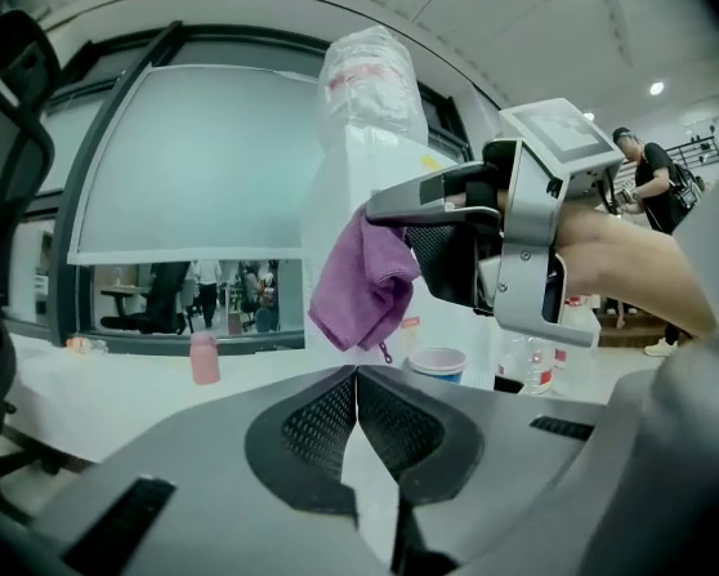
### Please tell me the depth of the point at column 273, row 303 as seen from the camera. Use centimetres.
83 centimetres.

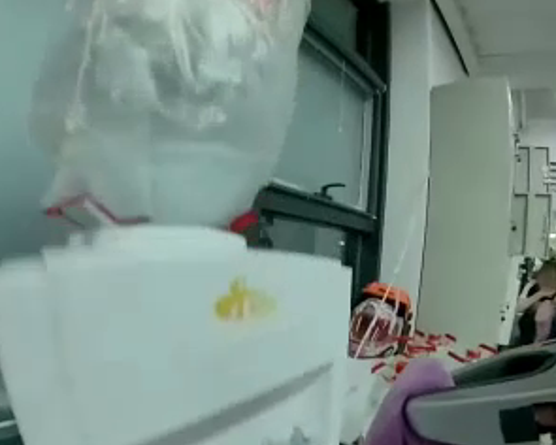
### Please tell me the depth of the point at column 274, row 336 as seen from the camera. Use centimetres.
21 centimetres.

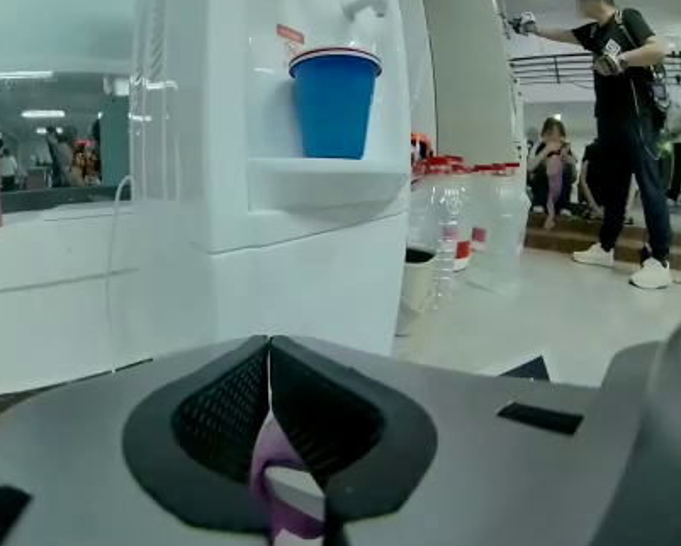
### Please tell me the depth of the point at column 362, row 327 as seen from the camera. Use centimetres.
32 centimetres.

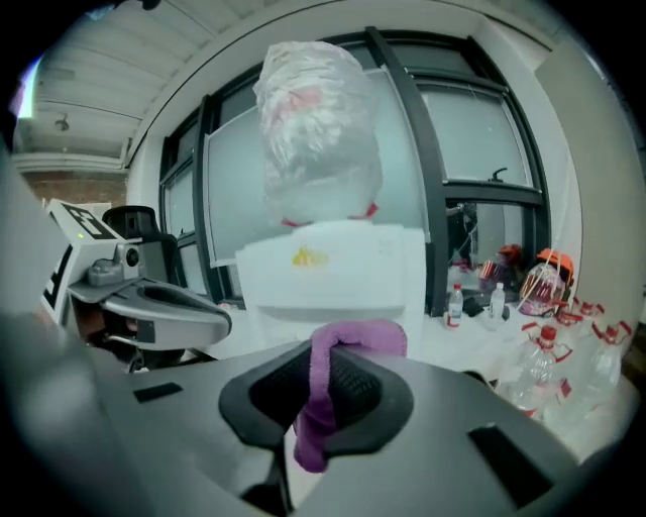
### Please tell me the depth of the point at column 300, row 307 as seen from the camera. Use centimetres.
22 centimetres.

